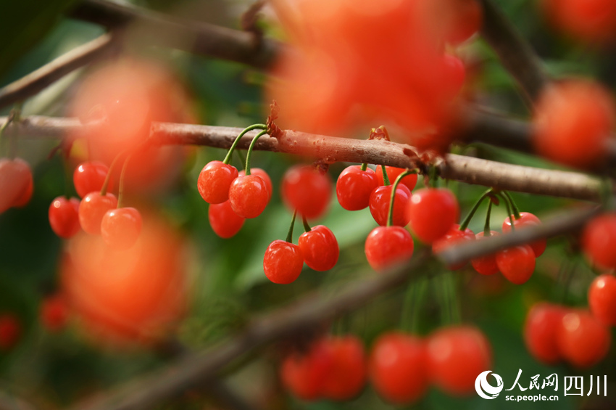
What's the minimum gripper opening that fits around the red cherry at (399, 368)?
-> 13 millimeters
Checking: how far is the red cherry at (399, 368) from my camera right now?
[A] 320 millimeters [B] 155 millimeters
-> B
